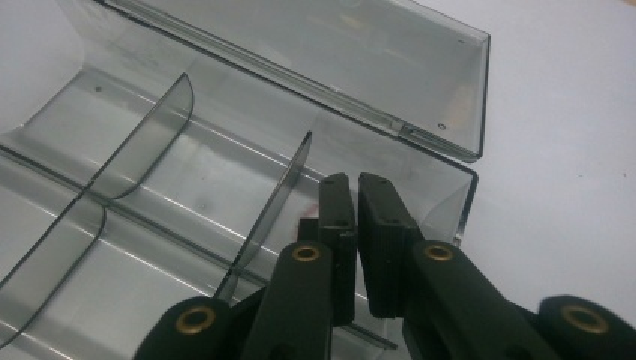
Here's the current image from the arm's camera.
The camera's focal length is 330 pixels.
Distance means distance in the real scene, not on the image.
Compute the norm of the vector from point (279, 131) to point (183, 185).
5.0 cm.
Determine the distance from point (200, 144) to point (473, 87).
15.1 cm.
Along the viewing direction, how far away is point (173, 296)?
12.6 cm.
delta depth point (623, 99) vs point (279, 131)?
4.2 cm.
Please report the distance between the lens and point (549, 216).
16.3 cm.
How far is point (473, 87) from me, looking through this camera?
18.4 cm.
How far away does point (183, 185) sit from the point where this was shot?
14.4 cm.
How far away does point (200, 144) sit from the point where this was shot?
15.3 cm.
